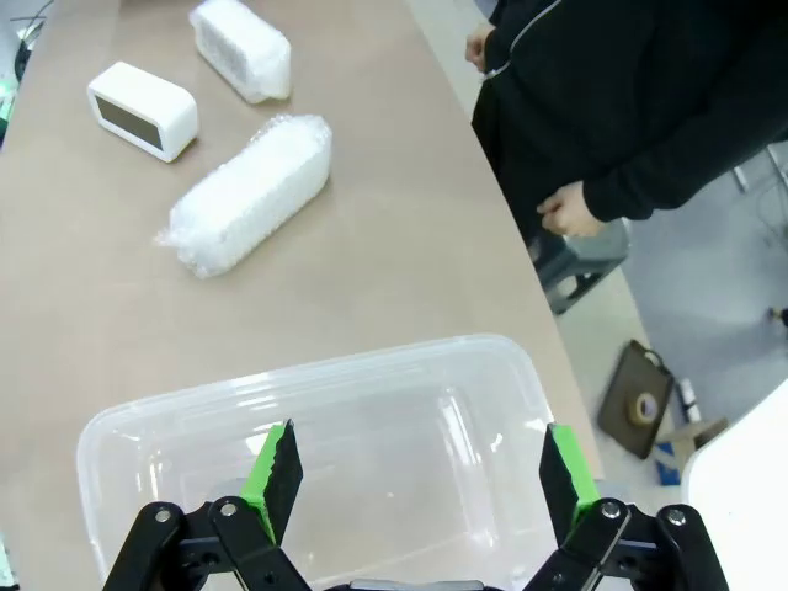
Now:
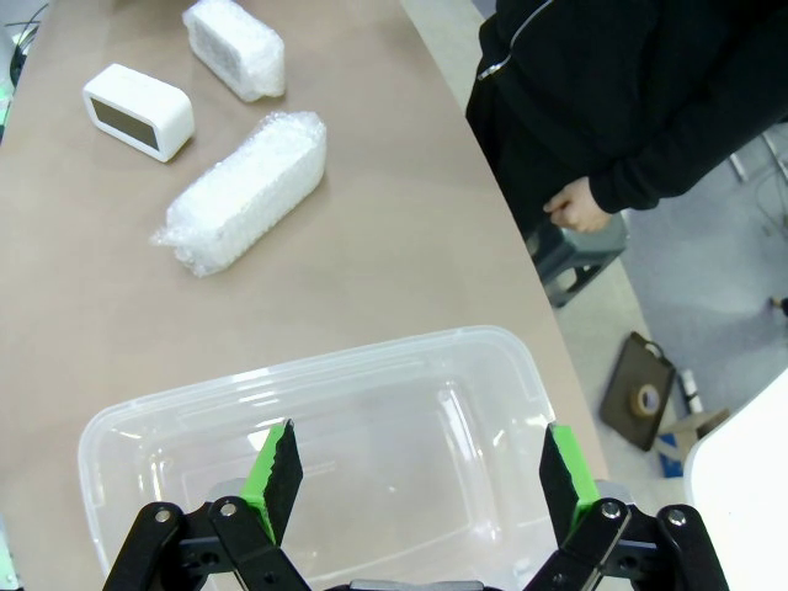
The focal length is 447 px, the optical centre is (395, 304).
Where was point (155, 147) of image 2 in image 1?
[159, 147]
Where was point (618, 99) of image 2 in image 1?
[623, 108]
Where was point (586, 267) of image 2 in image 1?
[587, 275]
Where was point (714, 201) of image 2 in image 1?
[716, 210]
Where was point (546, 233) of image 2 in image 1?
[547, 239]
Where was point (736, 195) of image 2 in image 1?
[738, 205]
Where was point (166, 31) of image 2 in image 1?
[173, 30]
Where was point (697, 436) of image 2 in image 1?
[695, 445]
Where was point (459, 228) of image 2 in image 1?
[462, 235]
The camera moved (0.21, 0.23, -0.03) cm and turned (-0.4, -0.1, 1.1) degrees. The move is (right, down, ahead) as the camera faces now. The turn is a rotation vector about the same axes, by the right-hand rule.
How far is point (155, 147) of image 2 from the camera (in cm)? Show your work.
Same point in image 1: (159, 147)
Lens distortion: too large to triangulate
Depth by eye ~ 39.3 cm
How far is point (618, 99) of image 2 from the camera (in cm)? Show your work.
Same point in image 1: (623, 108)
Lens distortion: too large to triangulate
Depth by eye ~ 47.3 cm
